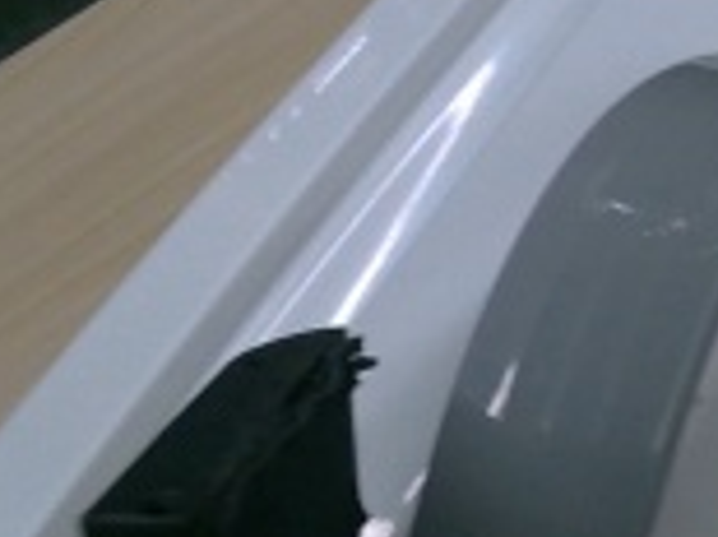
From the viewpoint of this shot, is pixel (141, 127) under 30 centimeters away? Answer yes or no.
No.
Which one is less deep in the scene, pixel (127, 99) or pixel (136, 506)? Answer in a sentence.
Comparing pixel (127, 99) with pixel (136, 506), the nearer to the camera is pixel (136, 506).
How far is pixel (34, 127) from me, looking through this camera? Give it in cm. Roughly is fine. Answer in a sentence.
The camera's distance to pixel (34, 127) comes out to 39 centimeters.
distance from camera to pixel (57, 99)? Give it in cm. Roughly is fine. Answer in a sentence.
Pixel (57, 99) appears at a camera distance of 39 centimeters.
